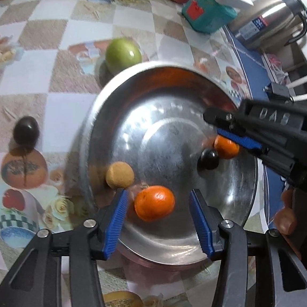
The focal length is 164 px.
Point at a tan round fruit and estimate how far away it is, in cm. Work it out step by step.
Location: (120, 175)
Edges: (105, 175), (134, 175)
Apparent size = 134 - 105 = 29 px
True size ≈ 2.6 cm
Depth = focal length × true size / apparent size = 164 × 2.6 / 29 = 14.7 cm
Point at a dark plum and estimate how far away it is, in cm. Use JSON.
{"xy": [209, 159], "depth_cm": 18.8}
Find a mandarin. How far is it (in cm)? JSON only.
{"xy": [154, 203], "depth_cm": 13.4}
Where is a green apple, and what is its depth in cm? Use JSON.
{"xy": [123, 52], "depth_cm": 14.4}
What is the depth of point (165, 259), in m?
0.139
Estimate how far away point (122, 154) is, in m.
0.162
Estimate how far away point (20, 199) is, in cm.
10.7
